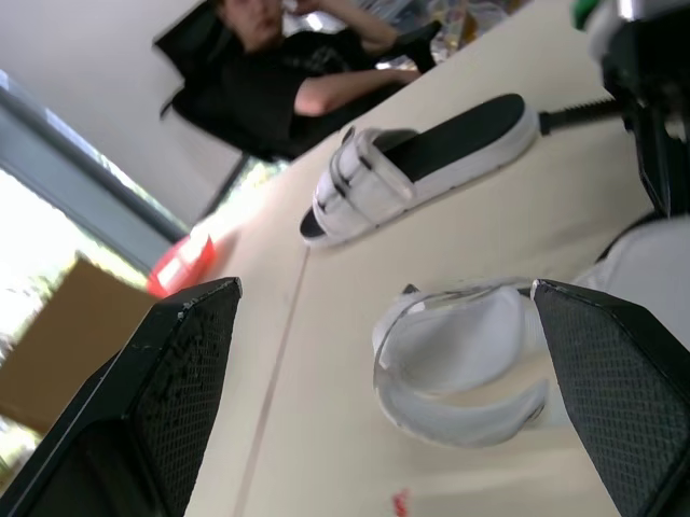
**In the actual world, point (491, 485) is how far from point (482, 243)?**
around 155 millimetres

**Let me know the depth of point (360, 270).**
around 360 millimetres

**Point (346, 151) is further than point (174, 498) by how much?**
around 313 millimetres

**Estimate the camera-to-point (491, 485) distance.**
around 183 millimetres

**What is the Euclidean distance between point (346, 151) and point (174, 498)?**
around 342 millimetres

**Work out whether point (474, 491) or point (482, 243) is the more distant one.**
point (482, 243)

